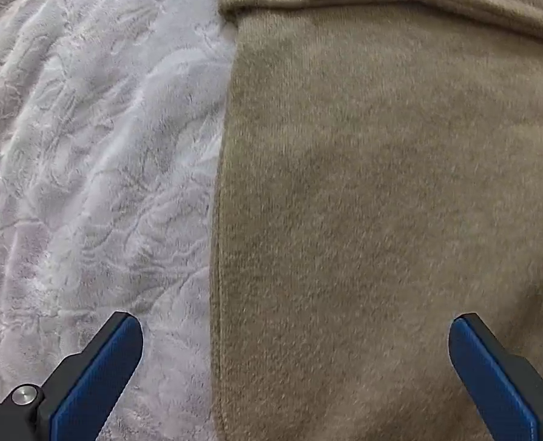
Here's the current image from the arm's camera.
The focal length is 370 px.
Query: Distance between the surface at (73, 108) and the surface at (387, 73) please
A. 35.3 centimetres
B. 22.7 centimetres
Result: B. 22.7 centimetres
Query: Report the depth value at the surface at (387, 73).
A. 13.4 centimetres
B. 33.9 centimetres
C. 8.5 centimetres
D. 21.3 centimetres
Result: D. 21.3 centimetres
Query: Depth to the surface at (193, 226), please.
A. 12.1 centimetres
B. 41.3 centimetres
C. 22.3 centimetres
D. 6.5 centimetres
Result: C. 22.3 centimetres
